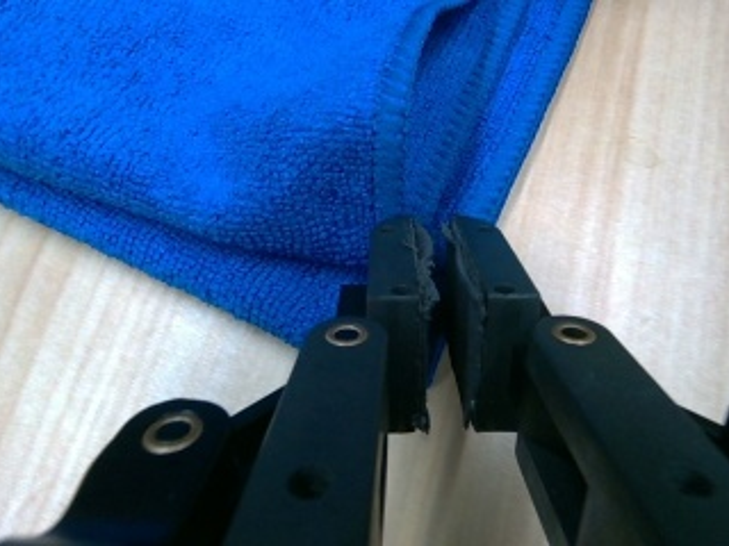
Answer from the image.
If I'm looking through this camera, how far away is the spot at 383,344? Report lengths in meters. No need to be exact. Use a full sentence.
Seen from the camera, the spot at 383,344 lies at a depth of 0.07 meters.

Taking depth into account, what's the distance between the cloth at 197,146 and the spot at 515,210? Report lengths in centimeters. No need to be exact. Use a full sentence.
As the crow flies, the cloth at 197,146 to the spot at 515,210 is 7 centimeters.

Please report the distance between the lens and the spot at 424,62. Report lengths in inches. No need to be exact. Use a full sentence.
In this image, the depth of the spot at 424,62 is roughly 5 inches.

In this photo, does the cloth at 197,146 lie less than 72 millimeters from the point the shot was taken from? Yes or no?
no

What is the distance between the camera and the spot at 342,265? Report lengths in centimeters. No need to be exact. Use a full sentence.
In this image, the depth of the spot at 342,265 is roughly 10 centimeters.

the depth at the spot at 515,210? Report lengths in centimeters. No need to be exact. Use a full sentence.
The spot at 515,210 appears at a camera distance of 11 centimeters.

